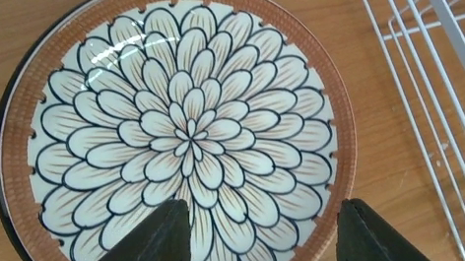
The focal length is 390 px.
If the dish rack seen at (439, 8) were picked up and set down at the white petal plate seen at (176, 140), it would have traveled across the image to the left.
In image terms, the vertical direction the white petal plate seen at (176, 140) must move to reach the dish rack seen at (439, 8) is up.
